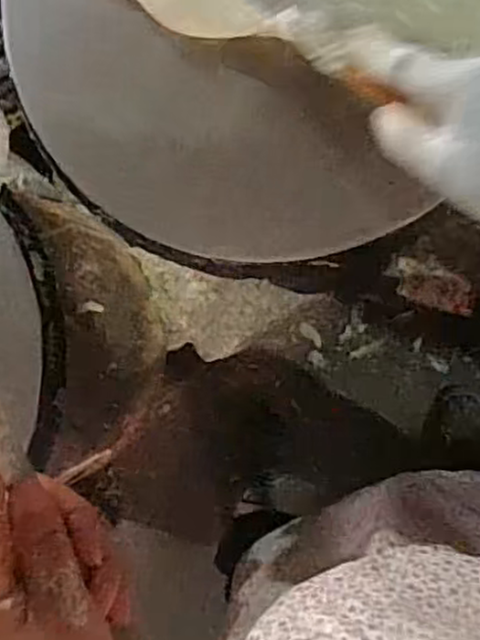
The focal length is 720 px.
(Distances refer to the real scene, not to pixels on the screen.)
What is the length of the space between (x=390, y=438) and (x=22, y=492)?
1.179m

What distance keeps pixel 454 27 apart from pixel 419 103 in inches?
4.70

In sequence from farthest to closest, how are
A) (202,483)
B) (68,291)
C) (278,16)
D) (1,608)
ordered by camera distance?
1. (202,483)
2. (68,291)
3. (278,16)
4. (1,608)

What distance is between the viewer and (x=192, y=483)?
1.397 meters

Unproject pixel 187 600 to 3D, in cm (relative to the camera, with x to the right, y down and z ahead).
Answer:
(-10.1, 53.5, 136.6)

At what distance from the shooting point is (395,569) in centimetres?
51.5

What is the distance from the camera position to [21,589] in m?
0.309

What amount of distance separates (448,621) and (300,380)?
37.16 inches

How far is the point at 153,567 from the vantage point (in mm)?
1377

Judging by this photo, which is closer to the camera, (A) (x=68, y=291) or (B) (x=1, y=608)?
(B) (x=1, y=608)

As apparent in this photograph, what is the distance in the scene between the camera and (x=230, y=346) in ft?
3.375

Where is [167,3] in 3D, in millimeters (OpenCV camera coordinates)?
(-49, -213, 484)

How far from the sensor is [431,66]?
0.396 m

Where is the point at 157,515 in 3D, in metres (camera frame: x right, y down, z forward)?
(-0.161, 0.380, 1.393)

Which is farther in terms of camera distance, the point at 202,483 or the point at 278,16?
the point at 202,483

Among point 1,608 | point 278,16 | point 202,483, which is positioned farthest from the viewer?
point 202,483

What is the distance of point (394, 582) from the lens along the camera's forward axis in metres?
0.495

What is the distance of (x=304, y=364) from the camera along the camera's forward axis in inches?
54.61

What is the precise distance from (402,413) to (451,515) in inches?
26.98

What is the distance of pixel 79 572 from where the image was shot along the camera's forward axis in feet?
1.042

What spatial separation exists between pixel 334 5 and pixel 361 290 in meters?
0.882

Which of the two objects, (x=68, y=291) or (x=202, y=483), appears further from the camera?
(x=202, y=483)

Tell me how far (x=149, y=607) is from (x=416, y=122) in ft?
3.886
